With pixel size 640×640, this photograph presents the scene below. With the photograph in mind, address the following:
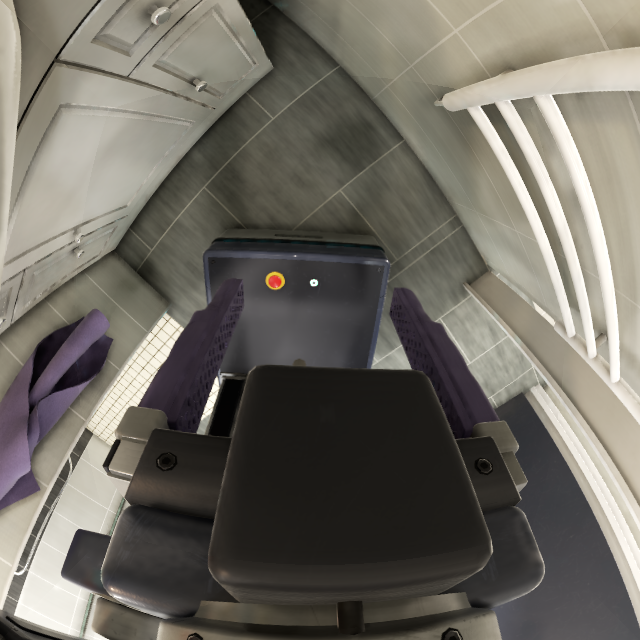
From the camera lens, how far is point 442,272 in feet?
3.44

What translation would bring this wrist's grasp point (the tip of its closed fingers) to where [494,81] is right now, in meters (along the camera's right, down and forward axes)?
(0.171, -0.220, 0.039)

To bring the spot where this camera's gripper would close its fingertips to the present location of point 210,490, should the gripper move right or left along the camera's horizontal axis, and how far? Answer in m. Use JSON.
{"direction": "left", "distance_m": 0.020}

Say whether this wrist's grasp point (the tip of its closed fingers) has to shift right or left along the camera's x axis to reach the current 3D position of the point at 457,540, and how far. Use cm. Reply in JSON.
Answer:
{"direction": "right", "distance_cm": 1.6}

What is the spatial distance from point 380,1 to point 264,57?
0.41 m

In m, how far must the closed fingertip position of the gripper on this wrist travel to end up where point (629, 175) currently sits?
0.33

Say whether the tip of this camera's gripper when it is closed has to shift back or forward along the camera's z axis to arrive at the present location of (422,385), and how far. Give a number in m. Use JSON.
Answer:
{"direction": "back", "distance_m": 0.120}

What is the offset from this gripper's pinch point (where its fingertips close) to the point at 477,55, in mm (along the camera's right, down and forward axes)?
(195, -313, 82)

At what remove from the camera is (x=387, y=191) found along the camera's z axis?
907mm

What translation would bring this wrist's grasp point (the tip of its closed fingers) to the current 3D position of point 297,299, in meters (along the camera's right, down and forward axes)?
(-0.057, -0.040, 0.637)

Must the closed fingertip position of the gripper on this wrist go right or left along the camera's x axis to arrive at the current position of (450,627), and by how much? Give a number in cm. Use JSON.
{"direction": "right", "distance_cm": 1.7}

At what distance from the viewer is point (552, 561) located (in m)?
0.70

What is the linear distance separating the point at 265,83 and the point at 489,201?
706 mm

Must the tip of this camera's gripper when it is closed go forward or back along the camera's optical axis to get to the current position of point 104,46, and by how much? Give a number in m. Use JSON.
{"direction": "forward", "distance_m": 0.030}

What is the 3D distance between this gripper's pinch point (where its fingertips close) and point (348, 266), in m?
0.61

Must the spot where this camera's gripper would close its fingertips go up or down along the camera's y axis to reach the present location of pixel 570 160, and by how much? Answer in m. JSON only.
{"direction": "up", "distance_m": 0.135}

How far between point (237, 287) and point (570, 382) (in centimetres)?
76.9

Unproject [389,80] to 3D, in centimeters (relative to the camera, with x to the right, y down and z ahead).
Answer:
(15.6, -53.9, 54.5)

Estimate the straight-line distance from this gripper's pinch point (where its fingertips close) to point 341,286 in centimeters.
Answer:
62.7

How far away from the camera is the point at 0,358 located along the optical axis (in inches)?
17.30
